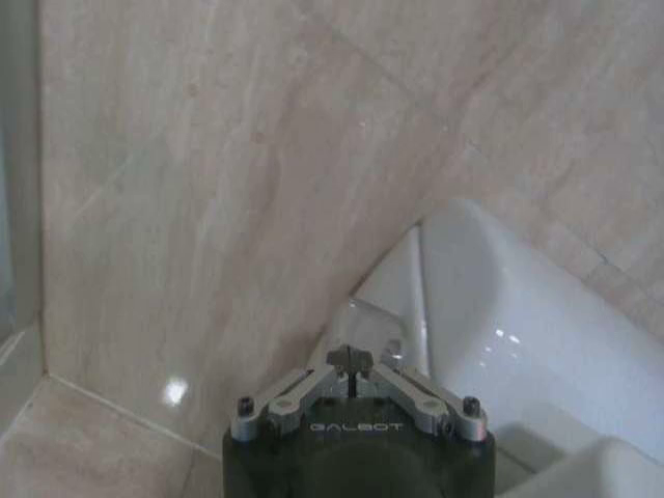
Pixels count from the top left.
Quick sanity check: point x=75, y=434 more than 30 centimeters out from the camera? yes
Range to point x=53, y=214 (centimetres)? No need to be exact. Answer in a sentence. I'd estimate 41 centimeters.
For this image, determine the depth of point x=343, y=284. In centimetres, please. No need to be exact. Answer in a sentence. The depth is 41 centimeters.
What's the depth of point x=486, y=331 in this frame (centimetres)? No need to be exact. Tell me briefly. 20 centimeters or so.
Work out how far point x=92, y=356 is from the camera's viewpoint. In centimetres, please. No need to be exact. Tell me briefly. Roughly 52 centimeters from the viewpoint.
Which is closest to the camera between point x=550, y=311 and point x=636, y=46? Tell me briefly. Closer: point x=550, y=311
